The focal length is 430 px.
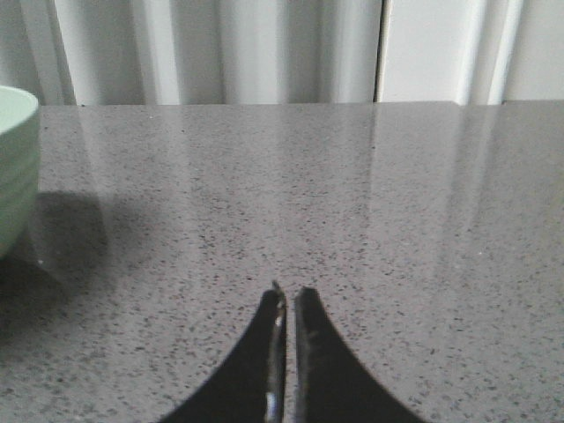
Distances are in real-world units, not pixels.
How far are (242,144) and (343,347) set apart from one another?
416mm

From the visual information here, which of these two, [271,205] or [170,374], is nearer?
[170,374]

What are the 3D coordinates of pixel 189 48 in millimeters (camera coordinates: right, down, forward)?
(-134, -216, 607)

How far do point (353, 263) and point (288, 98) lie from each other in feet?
1.391

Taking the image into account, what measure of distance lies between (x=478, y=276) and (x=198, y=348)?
0.172 m

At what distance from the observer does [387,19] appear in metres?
0.607

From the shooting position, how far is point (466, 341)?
0.218 meters

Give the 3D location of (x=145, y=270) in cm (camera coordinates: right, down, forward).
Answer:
(-8.8, 4.3, 27.2)

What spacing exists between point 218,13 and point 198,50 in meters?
0.057

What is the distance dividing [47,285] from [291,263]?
0.481 feet

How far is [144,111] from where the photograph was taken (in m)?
0.610

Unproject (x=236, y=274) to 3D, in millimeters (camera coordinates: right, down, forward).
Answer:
(-30, 45, 268)

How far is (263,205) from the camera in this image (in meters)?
0.352

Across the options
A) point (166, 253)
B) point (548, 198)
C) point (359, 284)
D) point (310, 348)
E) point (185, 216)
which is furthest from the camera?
point (548, 198)

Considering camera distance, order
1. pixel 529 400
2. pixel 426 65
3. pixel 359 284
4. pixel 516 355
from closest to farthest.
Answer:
pixel 529 400 → pixel 516 355 → pixel 359 284 → pixel 426 65

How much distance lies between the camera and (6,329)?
226 millimetres

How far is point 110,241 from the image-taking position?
0.303m

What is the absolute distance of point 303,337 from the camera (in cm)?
8.7

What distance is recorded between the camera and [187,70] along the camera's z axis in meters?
0.619

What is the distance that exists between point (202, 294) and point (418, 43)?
517mm

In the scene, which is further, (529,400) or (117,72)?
(117,72)

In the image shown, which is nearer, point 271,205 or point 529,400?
point 529,400

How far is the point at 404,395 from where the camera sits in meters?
0.190
